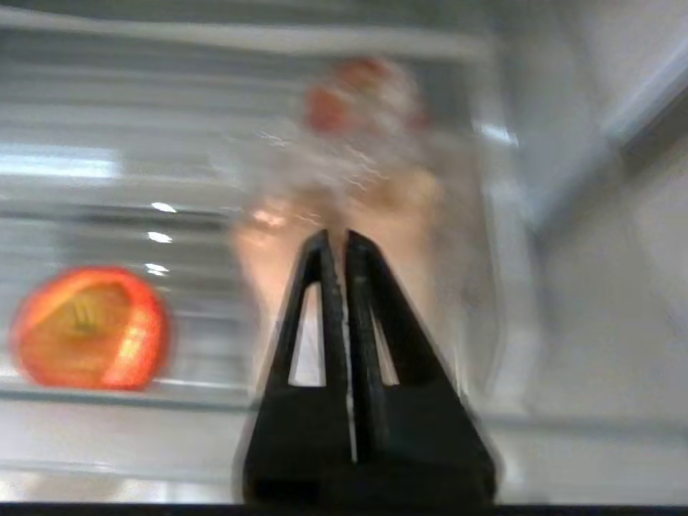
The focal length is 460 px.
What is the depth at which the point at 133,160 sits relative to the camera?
359 mm

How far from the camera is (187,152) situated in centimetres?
36.4

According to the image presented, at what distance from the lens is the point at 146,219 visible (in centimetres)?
35.7

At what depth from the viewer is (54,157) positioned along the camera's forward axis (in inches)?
13.81

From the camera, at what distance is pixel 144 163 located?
36.0 cm

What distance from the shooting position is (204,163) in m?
0.37
